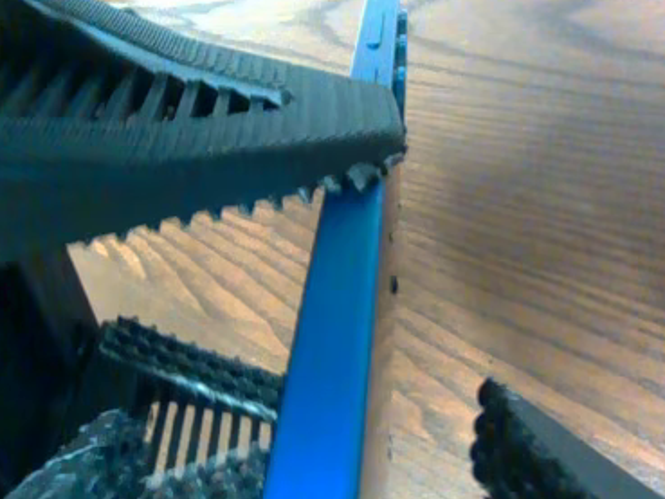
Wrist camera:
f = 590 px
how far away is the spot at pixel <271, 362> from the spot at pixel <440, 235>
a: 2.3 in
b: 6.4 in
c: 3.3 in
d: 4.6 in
d: 4.6 in
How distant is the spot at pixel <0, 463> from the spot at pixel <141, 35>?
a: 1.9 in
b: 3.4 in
b: 3.4 in
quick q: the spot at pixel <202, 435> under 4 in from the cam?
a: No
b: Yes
a: No
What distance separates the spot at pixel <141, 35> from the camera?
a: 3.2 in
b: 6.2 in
a: 3.2 in
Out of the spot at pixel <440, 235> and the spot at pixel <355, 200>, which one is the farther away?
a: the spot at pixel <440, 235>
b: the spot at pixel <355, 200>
a: the spot at pixel <440, 235>
